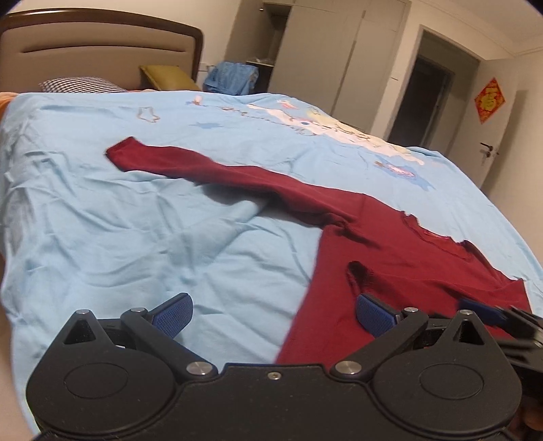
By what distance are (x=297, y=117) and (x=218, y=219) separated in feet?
3.840

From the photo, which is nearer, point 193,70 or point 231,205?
point 231,205

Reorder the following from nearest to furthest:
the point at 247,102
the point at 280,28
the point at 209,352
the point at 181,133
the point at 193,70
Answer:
the point at 209,352, the point at 181,133, the point at 247,102, the point at 193,70, the point at 280,28

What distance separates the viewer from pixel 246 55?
2643 mm

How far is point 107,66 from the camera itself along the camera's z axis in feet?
3.339

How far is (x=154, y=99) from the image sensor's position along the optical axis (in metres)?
0.687

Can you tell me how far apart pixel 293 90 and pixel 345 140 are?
208.2 centimetres

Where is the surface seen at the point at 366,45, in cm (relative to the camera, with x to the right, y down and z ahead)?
(103.5, -211.4, 211.5)

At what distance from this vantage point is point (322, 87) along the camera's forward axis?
2.516 metres

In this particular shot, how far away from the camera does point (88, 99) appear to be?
0.413 meters

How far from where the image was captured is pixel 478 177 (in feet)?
5.723

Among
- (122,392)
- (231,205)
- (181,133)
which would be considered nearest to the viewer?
(122,392)

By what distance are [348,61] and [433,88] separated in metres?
2.180

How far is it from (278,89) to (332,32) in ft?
3.257

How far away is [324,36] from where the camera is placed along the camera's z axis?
2209 millimetres

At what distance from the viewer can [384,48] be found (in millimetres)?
2067

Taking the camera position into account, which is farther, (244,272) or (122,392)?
(244,272)

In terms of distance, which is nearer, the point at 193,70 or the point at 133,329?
the point at 133,329

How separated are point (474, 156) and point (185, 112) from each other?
2.554 m

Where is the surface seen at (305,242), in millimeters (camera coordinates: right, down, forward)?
(38, 9, 299)

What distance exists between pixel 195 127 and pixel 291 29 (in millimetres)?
2734

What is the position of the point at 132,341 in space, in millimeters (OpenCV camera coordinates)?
(-56, 42, 82)

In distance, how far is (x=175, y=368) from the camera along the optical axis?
0.199ft
